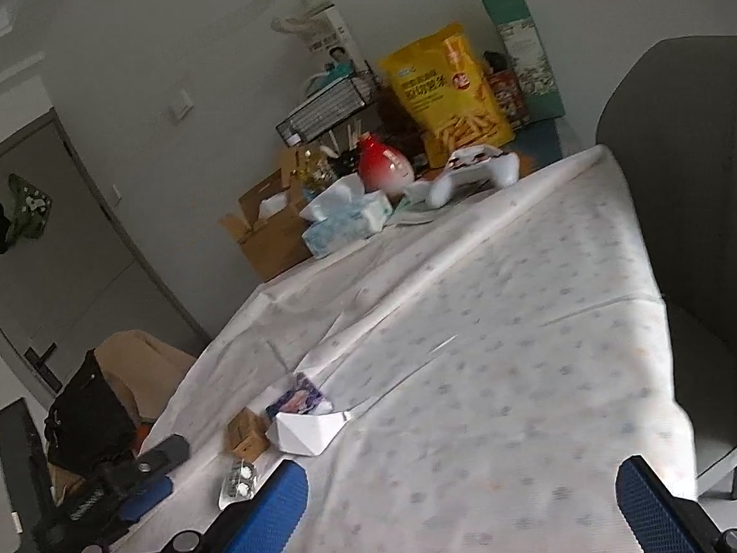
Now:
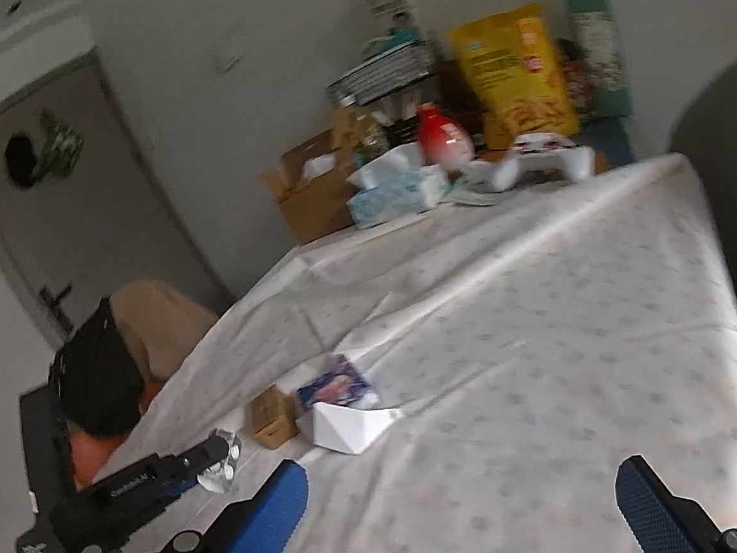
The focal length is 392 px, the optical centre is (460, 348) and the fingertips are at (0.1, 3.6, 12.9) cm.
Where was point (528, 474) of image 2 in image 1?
[454, 451]
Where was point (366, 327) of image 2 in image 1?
[321, 347]
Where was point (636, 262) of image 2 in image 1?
[554, 253]
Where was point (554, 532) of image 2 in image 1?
[477, 498]
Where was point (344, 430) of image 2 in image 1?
[303, 435]
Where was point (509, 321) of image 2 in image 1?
[440, 324]
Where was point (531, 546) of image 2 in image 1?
[459, 512]
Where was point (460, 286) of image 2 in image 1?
[399, 299]
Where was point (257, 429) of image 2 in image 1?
[233, 446]
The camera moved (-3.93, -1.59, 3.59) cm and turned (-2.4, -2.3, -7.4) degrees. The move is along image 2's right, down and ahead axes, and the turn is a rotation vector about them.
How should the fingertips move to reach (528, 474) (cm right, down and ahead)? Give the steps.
Same point in image 1: (454, 451)
Lens distortion: small
With the camera's turn undone = (454, 451) rotated by (2.4, 2.3, 7.4) degrees = (458, 433)
Disparity in x = 458 - 528 = -70 px
Pixels from centre = 458 - 460 = -2 px
Depth = (focal length * move right - pixels from centre * move ahead) / disparity = (392 * (-3.93) - (-2) * 3.59) / (-70) = (-1540.56 - (-7.18)) / (-70) = -1533.38 / (-70) = 21.9 cm
Right of the camera ~ 4.0 cm
Down from the camera ~ 7.4 cm
Offset = (right, down, depth) - fingertips = (4.0, 7.4, 21.9) - (0.1, 3.6, 12.9) = (3.9, 3.8, 9.0) cm
Is that point where the fingertips would close? no
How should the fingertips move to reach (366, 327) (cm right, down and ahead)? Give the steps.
Same point in image 1: (321, 347)
Lens distortion: too large to triangulate
Depth ~ 35.8 cm
Right of the camera = (x - centre x) * depth / focal length = (366 - 460) * 35.8 / 392 = -8.6 cm
Down from the camera = (y - centre y) * depth / focal length = (327 - 348) * 35.8 / 392 = -1.9 cm
Offset = (right, down, depth) - fingertips = (-8.6, -1.9, 35.8) - (0.1, 3.6, 12.9) = (-8.7, -5.5, 22.9) cm
Is that point where the fingertips would close? no
